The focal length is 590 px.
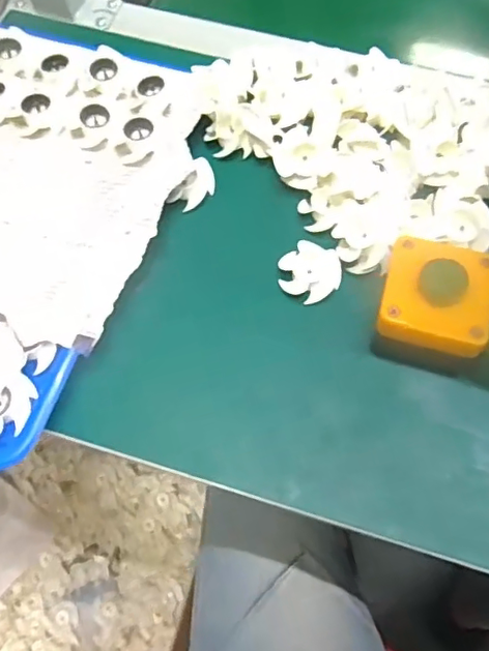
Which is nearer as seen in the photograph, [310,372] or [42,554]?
[310,372]

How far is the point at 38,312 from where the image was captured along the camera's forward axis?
404 millimetres

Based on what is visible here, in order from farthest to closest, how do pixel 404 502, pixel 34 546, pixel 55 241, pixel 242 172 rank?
pixel 34 546
pixel 242 172
pixel 55 241
pixel 404 502

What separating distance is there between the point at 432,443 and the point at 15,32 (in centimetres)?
45.6

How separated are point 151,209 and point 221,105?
10.8 centimetres

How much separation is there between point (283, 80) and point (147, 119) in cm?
12.0

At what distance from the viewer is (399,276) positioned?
0.38 metres

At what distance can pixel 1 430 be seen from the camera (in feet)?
1.29

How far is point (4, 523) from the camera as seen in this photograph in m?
0.89

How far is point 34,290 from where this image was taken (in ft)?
1.34

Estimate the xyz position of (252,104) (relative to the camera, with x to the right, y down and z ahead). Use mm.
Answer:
(7, -175, 455)

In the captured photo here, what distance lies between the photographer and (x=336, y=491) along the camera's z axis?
38.1cm

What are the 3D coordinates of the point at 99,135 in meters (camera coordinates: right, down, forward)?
(-0.111, -0.149, 0.460)

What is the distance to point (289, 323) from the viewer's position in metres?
0.42

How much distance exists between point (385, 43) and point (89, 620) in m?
1.00

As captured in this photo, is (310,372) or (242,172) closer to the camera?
(310,372)

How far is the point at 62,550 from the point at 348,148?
2.468ft

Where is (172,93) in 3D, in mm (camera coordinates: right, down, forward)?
(-56, -183, 459)

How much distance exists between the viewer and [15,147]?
464mm

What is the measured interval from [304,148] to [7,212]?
0.732 feet

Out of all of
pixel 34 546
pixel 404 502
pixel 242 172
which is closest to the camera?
pixel 404 502

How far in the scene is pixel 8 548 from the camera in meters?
0.89

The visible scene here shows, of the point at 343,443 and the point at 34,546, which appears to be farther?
the point at 34,546
